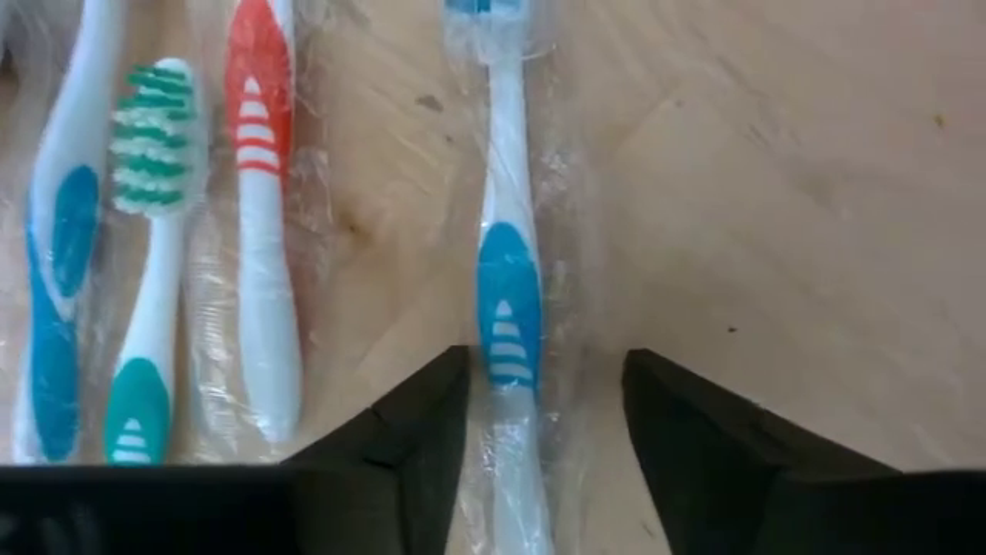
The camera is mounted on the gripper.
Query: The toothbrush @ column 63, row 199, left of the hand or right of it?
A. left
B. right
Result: A.
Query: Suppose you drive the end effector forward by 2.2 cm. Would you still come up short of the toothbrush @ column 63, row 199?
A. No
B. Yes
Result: A.
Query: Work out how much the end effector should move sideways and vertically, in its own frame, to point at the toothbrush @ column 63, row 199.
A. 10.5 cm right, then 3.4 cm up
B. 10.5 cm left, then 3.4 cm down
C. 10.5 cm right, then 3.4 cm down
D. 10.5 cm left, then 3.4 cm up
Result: D.
